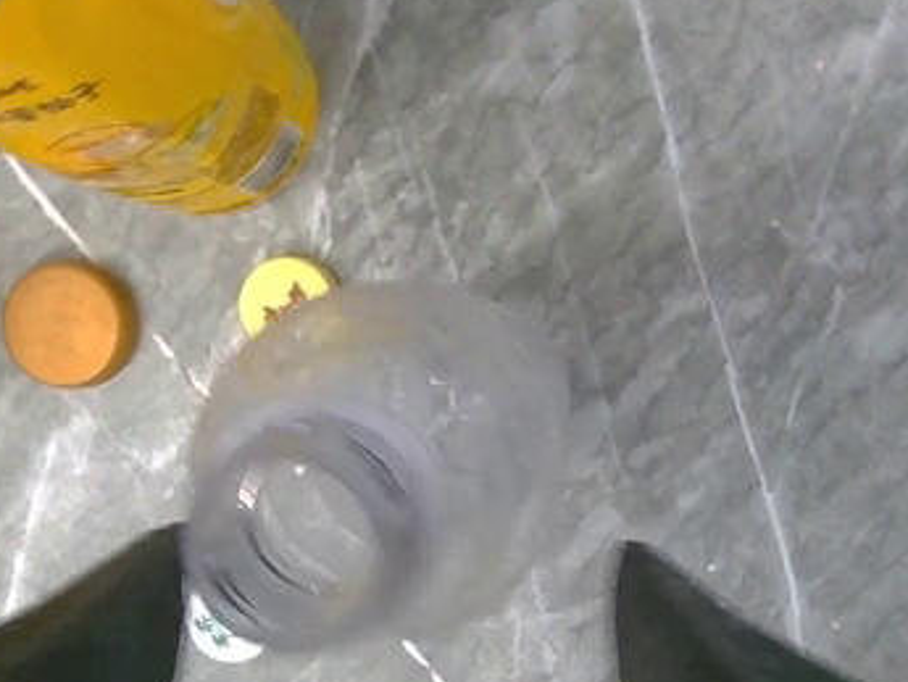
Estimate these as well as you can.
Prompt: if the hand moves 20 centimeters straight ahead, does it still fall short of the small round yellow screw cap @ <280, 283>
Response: No.

